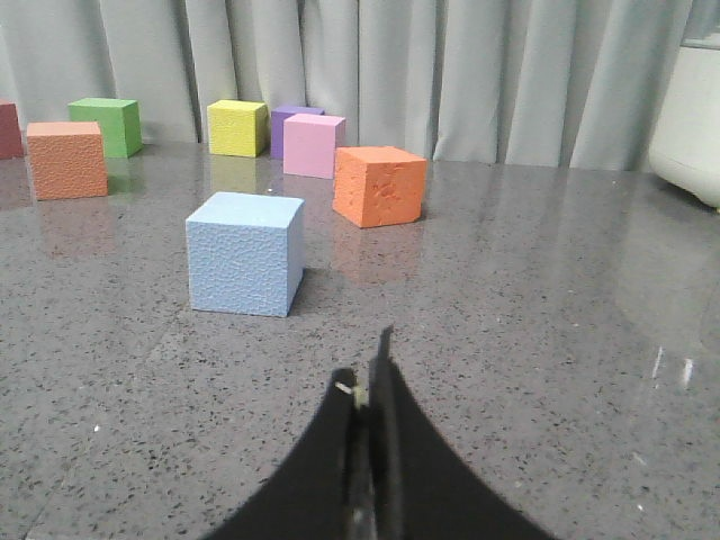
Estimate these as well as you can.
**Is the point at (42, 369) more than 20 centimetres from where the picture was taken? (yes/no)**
Yes

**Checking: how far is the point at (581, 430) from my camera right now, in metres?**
0.261 metres

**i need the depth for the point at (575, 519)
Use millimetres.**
213 millimetres

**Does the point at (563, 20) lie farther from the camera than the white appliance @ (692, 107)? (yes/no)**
Yes

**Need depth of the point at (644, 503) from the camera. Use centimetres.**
22.2 centimetres

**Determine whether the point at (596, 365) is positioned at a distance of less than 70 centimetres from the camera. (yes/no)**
Yes

